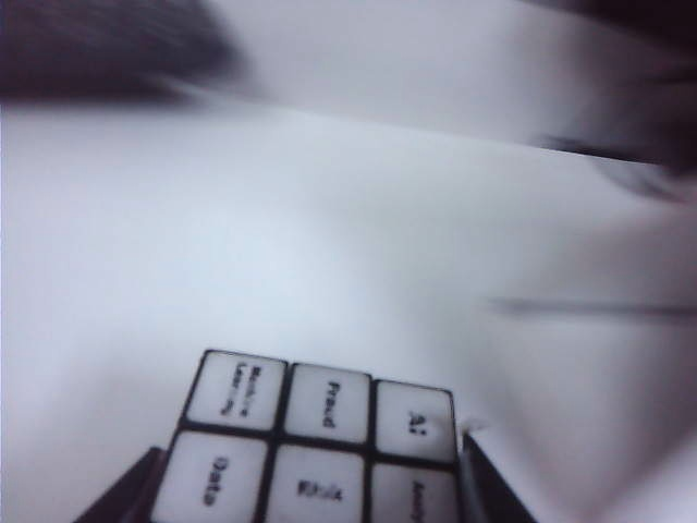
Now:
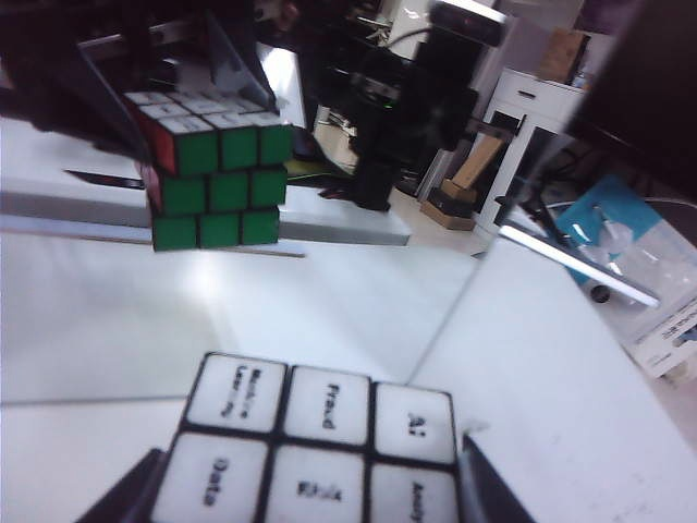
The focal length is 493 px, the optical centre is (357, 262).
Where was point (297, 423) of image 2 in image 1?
moved
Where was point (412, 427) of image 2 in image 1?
moved
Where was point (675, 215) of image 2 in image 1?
out of view
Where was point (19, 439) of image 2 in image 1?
out of view
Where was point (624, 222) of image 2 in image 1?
out of view
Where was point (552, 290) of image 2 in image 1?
out of view
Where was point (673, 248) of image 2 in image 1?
out of view
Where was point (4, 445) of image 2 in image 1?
out of view
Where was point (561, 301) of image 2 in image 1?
out of view
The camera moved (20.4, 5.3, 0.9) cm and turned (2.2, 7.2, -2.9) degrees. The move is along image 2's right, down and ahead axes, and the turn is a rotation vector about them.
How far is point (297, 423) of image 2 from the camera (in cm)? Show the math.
In image 1: it moved, so can't triangulate
Estimated depth ≈ 9.7 cm
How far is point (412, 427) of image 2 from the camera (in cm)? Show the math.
In image 1: it moved, so can't triangulate
Estimated depth ≈ 9.7 cm
